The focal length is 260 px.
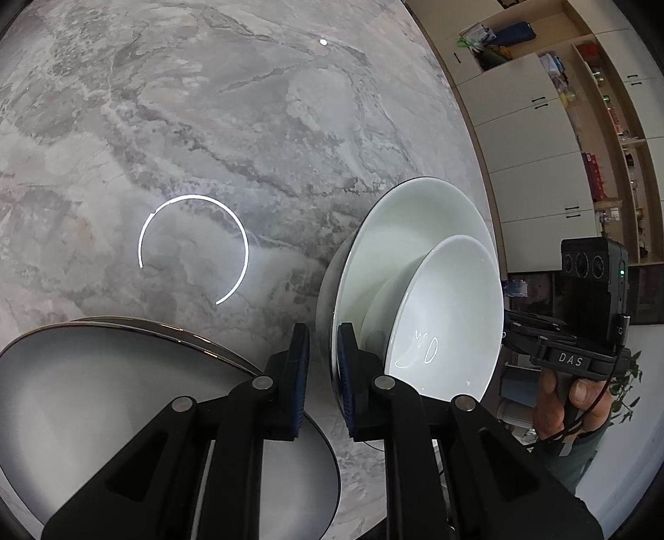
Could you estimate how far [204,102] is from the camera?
0.402ft

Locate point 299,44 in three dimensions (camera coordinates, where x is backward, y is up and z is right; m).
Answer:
(-0.156, 0.185, -0.024)

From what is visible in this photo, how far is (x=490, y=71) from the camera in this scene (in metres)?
1.559

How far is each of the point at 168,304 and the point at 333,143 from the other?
14.8cm

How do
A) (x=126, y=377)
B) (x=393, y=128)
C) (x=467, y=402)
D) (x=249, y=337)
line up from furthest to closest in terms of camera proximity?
1. (x=393, y=128)
2. (x=249, y=337)
3. (x=126, y=377)
4. (x=467, y=402)

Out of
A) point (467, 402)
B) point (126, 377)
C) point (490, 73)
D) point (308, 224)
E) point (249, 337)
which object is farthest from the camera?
point (490, 73)

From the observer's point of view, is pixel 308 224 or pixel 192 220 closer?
pixel 192 220

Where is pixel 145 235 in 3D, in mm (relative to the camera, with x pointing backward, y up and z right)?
(-110, 18, -95)

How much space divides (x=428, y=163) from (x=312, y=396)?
0.742ft

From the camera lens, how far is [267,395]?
7.5 cm

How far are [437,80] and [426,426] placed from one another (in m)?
0.375

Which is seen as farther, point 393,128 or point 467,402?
point 393,128

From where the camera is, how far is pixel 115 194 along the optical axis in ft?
0.326

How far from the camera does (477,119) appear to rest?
1905 millimetres

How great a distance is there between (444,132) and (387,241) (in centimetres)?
19.6

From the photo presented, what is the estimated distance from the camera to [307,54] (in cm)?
16.0

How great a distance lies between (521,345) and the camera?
0.144 m

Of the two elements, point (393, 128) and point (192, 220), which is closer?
point (192, 220)

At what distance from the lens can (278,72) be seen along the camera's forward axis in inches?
5.82

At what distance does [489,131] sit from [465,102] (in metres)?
0.380

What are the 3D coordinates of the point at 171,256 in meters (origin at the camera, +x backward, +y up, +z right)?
(-0.118, 0.007, -0.082)

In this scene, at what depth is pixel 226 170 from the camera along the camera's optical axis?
0.438 feet
